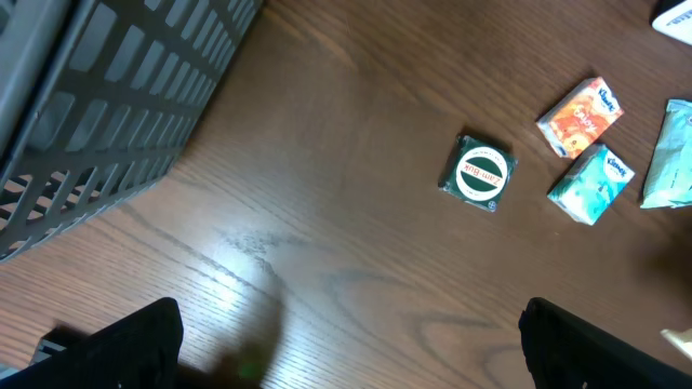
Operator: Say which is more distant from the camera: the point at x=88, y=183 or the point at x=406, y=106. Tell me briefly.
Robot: It would be the point at x=406, y=106.
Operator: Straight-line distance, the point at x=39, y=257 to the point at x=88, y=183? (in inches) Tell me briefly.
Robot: Roughly 10.1 in.
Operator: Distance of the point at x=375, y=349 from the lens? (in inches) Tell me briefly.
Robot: About 16.0 in.
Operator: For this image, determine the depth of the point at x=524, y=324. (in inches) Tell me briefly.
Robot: Its depth is about 3.7 in.
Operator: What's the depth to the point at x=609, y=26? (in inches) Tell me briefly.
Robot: Roughly 15.0 in from the viewpoint.
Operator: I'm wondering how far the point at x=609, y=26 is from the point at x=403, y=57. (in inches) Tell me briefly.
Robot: It comes to 9.2 in.
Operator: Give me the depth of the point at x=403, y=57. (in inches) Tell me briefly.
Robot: 14.5 in, roughly.
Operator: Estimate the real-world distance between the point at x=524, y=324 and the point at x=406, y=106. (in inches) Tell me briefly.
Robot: Somewhere around 12.1 in.
